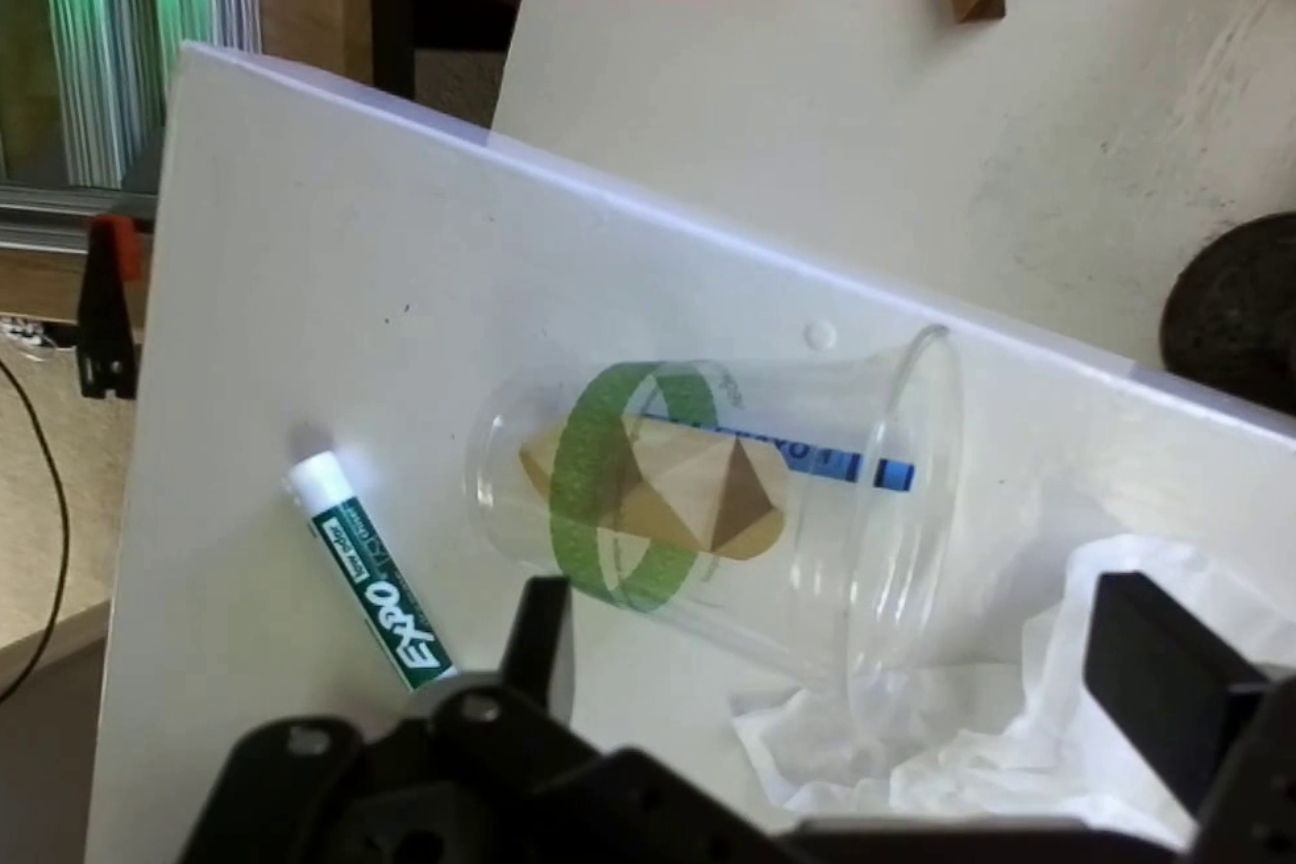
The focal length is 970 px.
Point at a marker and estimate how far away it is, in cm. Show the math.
Position in the image: (318, 485)
Endpoints: (304, 460), (430, 681)
Apparent span = √((430 − 304)² + (681 − 460)²) = 254 px
Physical span ≈ 8.1 cm
Depth = focal length × physical span ÷ apparent span = 970 × 8.1 ÷ 254 = 30.9 cm
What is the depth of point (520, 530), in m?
0.304
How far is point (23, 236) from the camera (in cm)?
59.5
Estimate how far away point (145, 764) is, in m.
0.387
